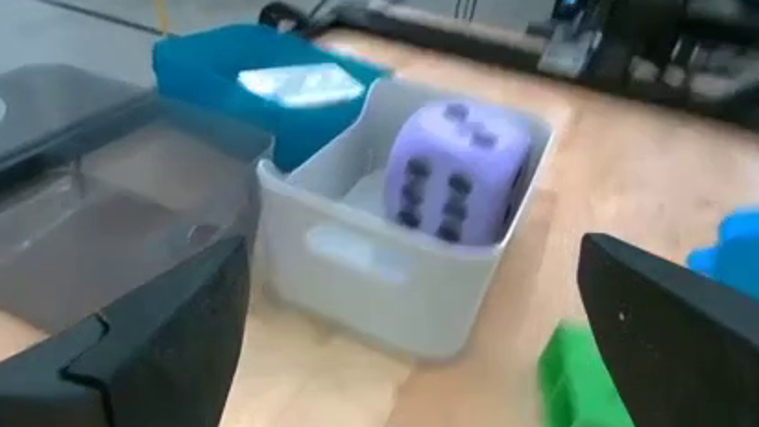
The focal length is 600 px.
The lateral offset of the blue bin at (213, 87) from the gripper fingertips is 12.4 cm left.
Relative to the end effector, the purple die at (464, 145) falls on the right.
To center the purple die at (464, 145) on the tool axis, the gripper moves 5.6 cm right and 6.9 cm down.
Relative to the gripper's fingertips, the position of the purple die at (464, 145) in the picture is higher.
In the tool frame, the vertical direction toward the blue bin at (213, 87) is down.
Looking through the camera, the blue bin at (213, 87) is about 47.2 cm away.
